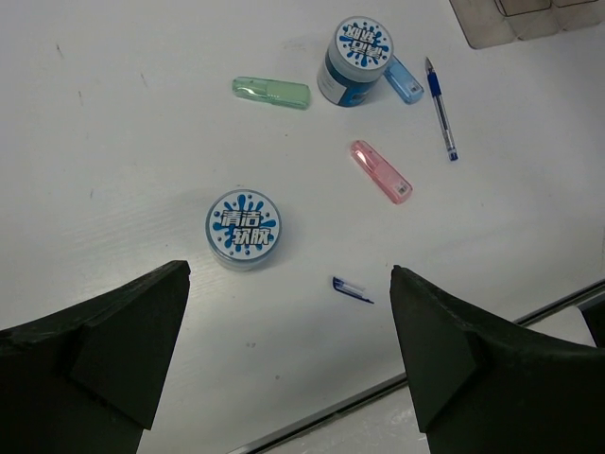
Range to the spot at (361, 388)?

37 centimeters

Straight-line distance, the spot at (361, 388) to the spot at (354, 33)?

35 centimeters

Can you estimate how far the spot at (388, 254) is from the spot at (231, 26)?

31 centimeters

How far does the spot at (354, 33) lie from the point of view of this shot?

37 centimeters

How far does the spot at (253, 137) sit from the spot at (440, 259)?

25 centimeters

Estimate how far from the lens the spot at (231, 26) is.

42 centimeters

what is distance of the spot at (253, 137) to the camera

40 centimeters

